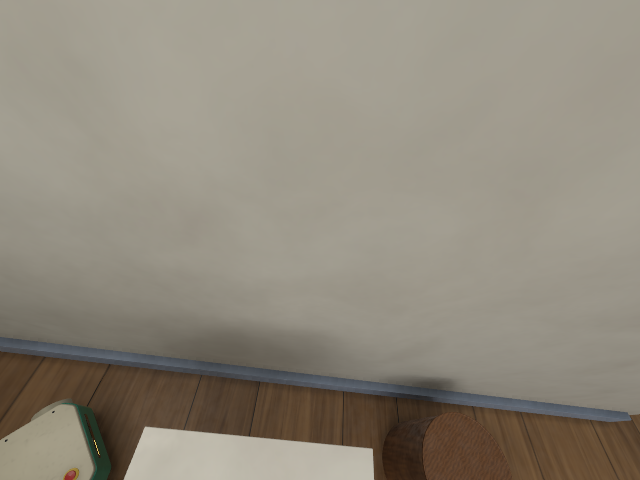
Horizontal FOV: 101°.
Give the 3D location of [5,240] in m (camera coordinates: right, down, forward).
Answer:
(-0.731, 0.001, 0.610)

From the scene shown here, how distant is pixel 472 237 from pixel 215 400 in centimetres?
149.1

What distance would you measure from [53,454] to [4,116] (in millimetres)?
1325

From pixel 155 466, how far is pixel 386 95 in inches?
33.52

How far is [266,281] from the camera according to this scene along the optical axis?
67.0 centimetres

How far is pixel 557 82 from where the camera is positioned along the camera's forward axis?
286mm

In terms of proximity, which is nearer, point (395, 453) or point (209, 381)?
point (395, 453)

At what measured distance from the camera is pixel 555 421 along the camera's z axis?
5.297ft

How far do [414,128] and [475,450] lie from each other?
1331 mm

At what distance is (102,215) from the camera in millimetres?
515

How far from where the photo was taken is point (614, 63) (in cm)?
26.9

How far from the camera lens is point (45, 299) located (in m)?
0.871

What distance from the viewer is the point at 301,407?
4.695 ft

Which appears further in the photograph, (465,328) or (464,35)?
(465,328)

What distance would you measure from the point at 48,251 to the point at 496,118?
94.2cm

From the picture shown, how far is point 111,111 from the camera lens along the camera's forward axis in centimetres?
34.8

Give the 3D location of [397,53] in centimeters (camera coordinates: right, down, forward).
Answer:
(8.1, -19.6, 27.6)

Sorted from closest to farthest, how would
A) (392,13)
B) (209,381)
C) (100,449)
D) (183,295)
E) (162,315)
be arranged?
1. (392,13)
2. (183,295)
3. (162,315)
4. (100,449)
5. (209,381)

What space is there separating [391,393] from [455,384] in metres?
0.339

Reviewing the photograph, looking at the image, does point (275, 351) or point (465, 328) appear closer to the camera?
point (465, 328)

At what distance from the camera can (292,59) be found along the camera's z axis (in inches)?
11.29

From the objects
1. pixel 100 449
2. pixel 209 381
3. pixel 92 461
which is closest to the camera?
pixel 92 461

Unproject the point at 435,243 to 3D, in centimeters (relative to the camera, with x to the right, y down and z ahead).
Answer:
(22.3, 0.7, 50.8)
